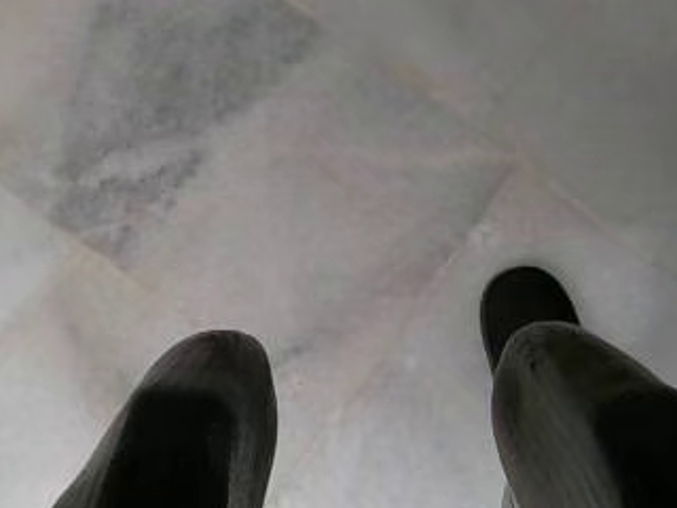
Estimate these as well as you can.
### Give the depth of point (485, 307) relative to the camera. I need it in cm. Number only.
65.4

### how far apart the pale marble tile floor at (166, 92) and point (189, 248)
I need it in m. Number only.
0.127

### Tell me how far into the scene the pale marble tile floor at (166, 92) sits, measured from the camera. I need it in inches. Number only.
27.3

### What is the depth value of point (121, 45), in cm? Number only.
70.0

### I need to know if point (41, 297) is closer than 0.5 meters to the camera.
No.

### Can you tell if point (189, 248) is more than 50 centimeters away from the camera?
Yes.

